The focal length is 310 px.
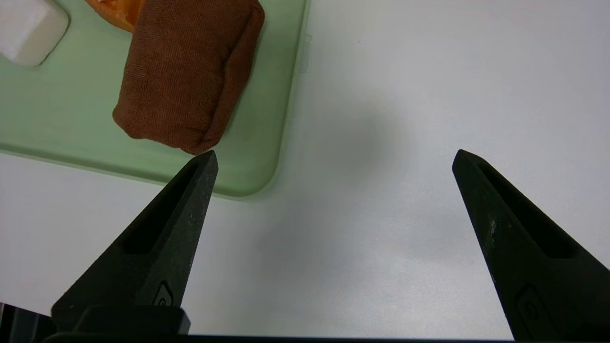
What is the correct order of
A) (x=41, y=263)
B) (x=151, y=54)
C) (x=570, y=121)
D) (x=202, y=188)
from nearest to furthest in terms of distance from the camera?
1. (x=202, y=188)
2. (x=151, y=54)
3. (x=570, y=121)
4. (x=41, y=263)

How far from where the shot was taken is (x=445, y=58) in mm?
230

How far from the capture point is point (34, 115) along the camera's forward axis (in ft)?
0.928

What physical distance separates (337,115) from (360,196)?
0.065 metres

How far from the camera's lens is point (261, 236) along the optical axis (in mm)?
250

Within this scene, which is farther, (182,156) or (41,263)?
(41,263)

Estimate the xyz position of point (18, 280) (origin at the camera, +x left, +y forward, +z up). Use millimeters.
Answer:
(269, 285, -100)

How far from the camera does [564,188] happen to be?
217 millimetres

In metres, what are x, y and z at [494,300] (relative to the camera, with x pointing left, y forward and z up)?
(-0.136, 0.222, -0.092)

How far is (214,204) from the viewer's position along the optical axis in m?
0.257

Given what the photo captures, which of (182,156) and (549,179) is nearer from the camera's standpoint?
(549,179)

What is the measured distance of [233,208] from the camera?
25.4cm

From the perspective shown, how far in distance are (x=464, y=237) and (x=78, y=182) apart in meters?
0.329

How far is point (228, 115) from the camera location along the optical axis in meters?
0.230

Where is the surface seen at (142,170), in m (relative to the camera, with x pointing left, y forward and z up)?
(0.142, 0.265, 0.003)

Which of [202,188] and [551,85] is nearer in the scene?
[202,188]

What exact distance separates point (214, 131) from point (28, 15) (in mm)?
197

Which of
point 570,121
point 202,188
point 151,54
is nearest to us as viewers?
point 202,188

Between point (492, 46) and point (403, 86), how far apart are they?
0.227ft

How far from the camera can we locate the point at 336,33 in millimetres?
243

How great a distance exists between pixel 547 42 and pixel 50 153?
1.373 ft

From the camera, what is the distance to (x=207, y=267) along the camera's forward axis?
0.257 m

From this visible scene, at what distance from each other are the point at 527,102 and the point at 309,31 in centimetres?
17.1
